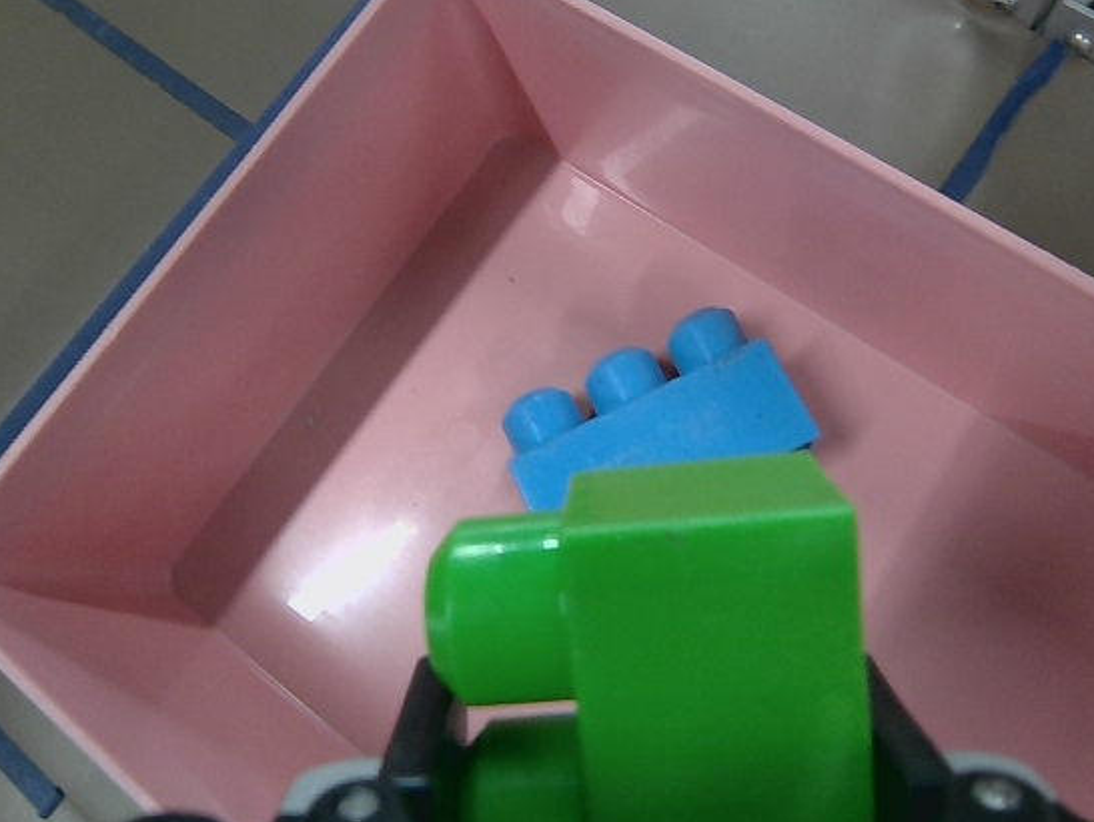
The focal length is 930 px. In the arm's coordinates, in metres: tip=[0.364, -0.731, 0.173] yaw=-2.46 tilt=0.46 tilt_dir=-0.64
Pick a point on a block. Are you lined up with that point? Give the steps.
Block: pixel (732, 403)
Spot straight below the gripper: (641, 700)
Offset right in the picture ≈ 0.025 m
Offset up in the picture ≈ 0.089 m
Picture right, in the arm's axes = (cos(yaw), sin(yaw)) = (cos(-2.46), sin(-2.46)) = (-0.777, -0.630)
Picture up, in the arm's axes = (-sin(yaw), cos(yaw)) = (0.630, -0.777)
Move = offset right × picture right + offset up × picture up = 0.025 × (-0.777, -0.630) + 0.089 × (0.630, -0.777) = (0.037, -0.085) m
New position = tip + move = (0.364, -0.731) + (0.037, -0.085) = (0.401, -0.816) m
Length of the move = √(0.037² + (-0.085)²) = 0.093 m
Lined up (within 0.02 m)? 0.093 ≥ 0.02, so no
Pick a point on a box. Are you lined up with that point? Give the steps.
Box: pixel (503, 185)
Spot straight below the gripper: (641, 700)
Offset right in the picture ≈ -0.057 m
Offset up in the picture ≈ 0.193 m
Picture right, in the arm's axes = (cos(yaw), sin(yaw)) = (cos(-2.46), sin(-2.46)) = (-0.777, -0.630)
Picture up, in the arm's axes = (-sin(yaw), cos(yaw)) = (0.630, -0.777)
Move = offset right × picture right + offset up × picture up = -0.057 × (-0.777, -0.630) + 0.193 × (0.630, -0.777) = (0.166, -0.114) m
New position = tip + move = (0.364, -0.731) + (0.166, -0.114) = (0.530, -0.845) m
Length of the move = √(0.166² + (-0.114)²) = 0.201 m
Lined up (within 0.02 m)? 0.201 ≥ 0.02, so no
